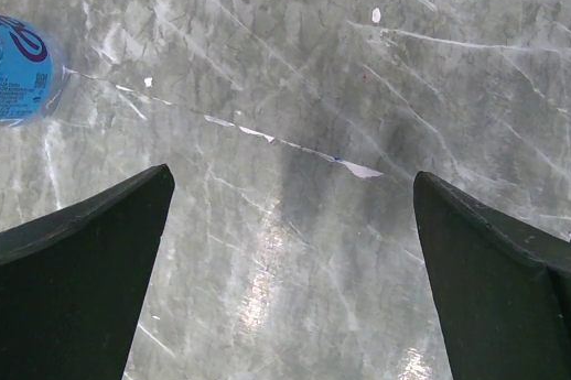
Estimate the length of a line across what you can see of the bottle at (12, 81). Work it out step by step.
True size ≈ 5.9 cm
Edges: (12, 18), (12, 126)
Size in pixels = 126 − 18 = 108 px
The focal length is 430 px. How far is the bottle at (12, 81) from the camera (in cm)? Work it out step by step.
Depth = focal length × true size / size in pixels = 430 × 5.9 / 108 = 23.5 cm
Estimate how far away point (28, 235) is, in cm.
8.6
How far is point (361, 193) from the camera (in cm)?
24.2
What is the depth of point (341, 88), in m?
0.25
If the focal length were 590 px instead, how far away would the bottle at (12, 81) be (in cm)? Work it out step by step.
Depth = focal length × true size / size in pixels = 590 × 5.9 / 108 = 32.2 cm
